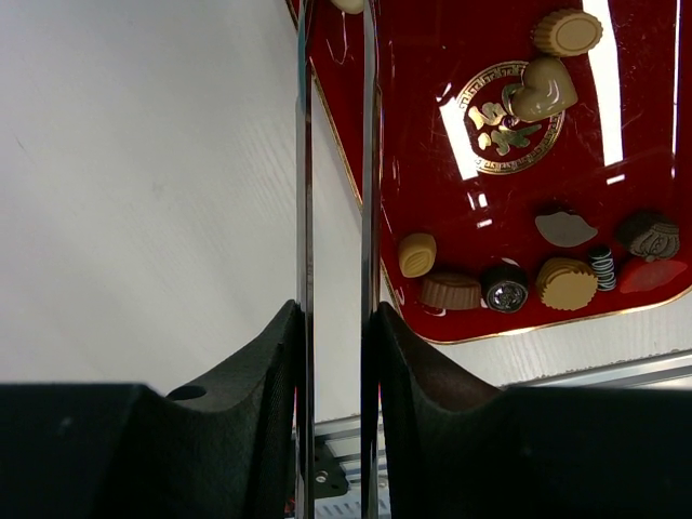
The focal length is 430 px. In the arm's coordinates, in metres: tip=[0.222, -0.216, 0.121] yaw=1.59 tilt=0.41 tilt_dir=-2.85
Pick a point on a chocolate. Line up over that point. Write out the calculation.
Chocolate: at (503, 281)
Where the gripper would land: (360, 207)
Gap right in the image: about 0.083 m
Gap up in the image: about -0.036 m
Image right, in the arm's axes = (cos(yaw), sin(yaw)) = (cos(1.59), sin(1.59)) = (-0.019, 1.000)
Image up, in the arm's axes = (-sin(yaw), cos(yaw)) = (-1.000, -0.019)
Move = gap right * image right + gap up * image up = 0.083 * (-0.019, 1.000) + (-0.036) * (-1.000, -0.019) = (0.034, 0.084) m
Target = tip + move = (0.222, -0.216) + (0.034, 0.084) = (0.256, -0.132) m
Length of the move = sqrt(0.034^2 + 0.084^2) = 0.091 m
Lined up to begin with (within 0.02 m)? 0.091 >= 0.02, so no
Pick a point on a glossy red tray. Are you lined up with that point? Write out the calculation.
Glossy red tray: at (611, 159)
Where the gripper would land: (360, 207)
Gap right in the image: about 0.128 m
Gap up in the image: about 0.033 m
Image right, in the arm's axes = (cos(yaw), sin(yaw)) = (cos(1.59), sin(1.59)) = (-0.019, 1.000)
Image up, in the arm's axes = (-sin(yaw), cos(yaw)) = (-1.000, -0.019)
Move = gap right * image right + gap up * image up = 0.128 * (-0.019, 1.000) + 0.033 * (-1.000, -0.019) = (-0.035, 0.127) m
Target = tip + move = (0.222, -0.216) + (-0.035, 0.127) = (0.187, -0.089) m
Length of the move = sqrt((-0.035)^2 + 0.127^2) = 0.132 m
Lined up (within 0.02 m)? 0.132 >= 0.02, so no
